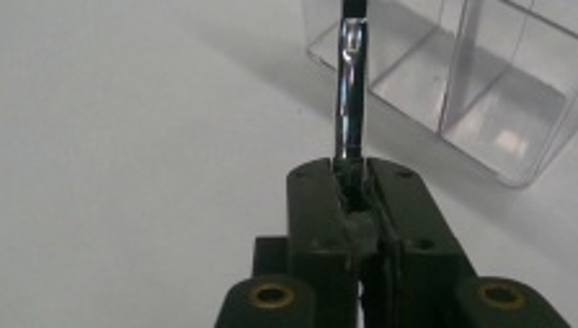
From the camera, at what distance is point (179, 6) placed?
315mm

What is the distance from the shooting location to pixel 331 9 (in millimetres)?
245

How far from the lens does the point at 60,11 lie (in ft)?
1.06

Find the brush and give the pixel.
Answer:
(349, 78)

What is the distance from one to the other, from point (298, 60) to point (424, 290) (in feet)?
0.72

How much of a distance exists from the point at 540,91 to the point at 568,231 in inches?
2.63

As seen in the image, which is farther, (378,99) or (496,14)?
(378,99)

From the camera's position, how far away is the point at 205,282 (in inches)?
8.83

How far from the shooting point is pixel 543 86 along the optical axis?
0.606 ft

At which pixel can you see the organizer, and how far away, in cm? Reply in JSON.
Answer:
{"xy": [512, 16], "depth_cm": 17.3}

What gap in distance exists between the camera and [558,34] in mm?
165

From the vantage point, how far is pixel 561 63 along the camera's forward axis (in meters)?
0.17

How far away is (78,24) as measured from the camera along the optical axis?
12.43 inches

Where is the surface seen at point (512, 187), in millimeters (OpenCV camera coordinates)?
(94, 10, 234)

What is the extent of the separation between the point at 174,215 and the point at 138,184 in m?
0.03

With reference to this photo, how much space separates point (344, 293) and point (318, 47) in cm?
21.3

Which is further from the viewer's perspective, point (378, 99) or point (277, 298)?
point (378, 99)

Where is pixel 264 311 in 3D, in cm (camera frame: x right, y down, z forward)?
(-0.3, 1.8, 6.8)

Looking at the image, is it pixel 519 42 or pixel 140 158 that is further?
pixel 140 158
